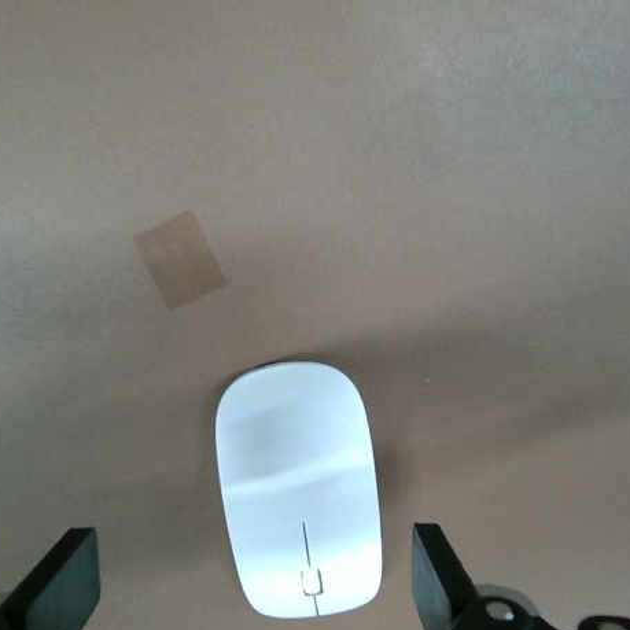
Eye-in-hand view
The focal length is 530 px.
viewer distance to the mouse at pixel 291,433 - 20 cm
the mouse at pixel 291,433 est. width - 6 cm
